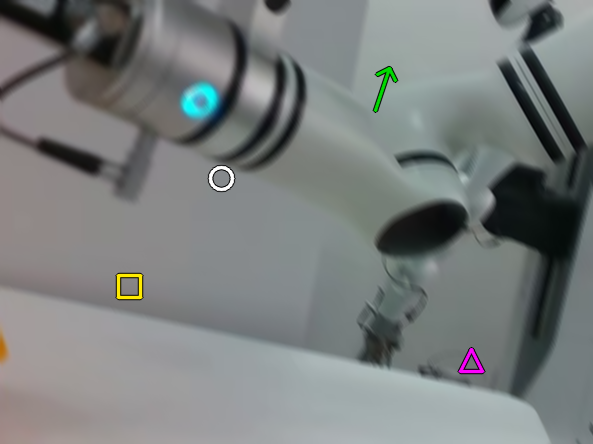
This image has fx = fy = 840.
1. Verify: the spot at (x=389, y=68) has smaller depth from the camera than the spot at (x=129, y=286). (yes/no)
no
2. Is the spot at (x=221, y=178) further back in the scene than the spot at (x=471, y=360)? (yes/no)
no
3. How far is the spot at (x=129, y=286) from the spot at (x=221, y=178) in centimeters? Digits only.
13.4
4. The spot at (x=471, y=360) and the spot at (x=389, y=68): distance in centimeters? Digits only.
94.1
